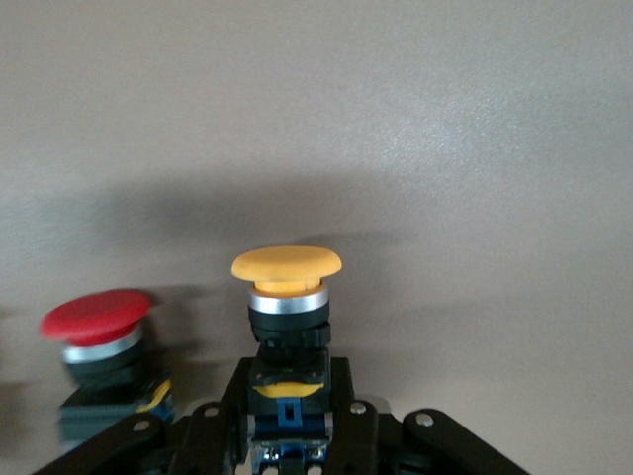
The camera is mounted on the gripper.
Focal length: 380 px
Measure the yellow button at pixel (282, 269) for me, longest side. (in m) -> I'd guess 0.039 meters.
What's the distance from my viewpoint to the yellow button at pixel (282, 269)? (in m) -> It's about 0.131 meters away.
